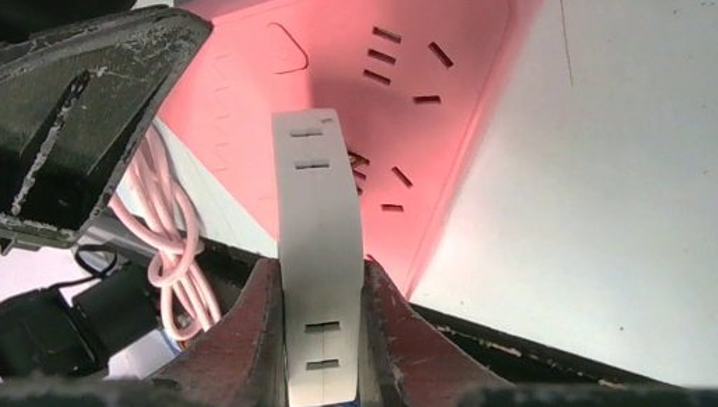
Q1. Could you estimate how far the surface at (20, 353) is from the camera (centimetres)? Digits only.
A1. 43.9

Q2. Pick the nearer of the surface at (351, 42) and the surface at (349, 246).
A2. surface at (349, 246)

Q3. Of the surface at (612, 46) and the surface at (457, 323), which one is farther from the camera?
A3. surface at (457, 323)

Q4. Has the surface at (365, 311) got more than 5 centimeters of space between it and the camera?
A4. yes

Q5. Let me know the depth of the surface at (708, 80). I need it in centimetres. Digits only.
A5. 13.4

